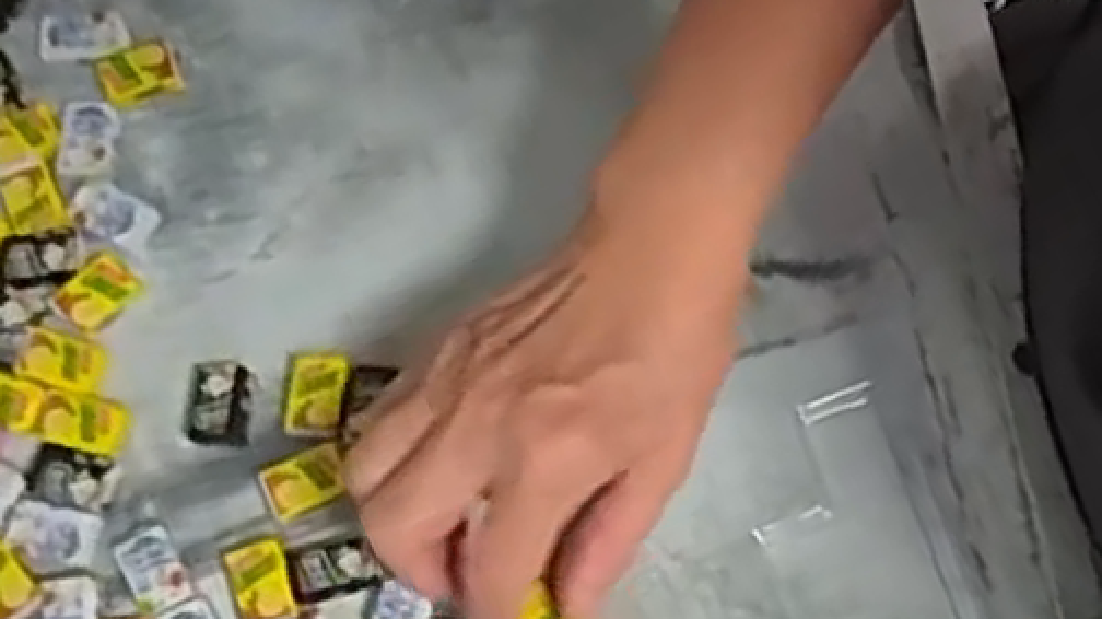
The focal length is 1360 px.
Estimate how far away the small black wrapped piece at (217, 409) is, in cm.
43.7
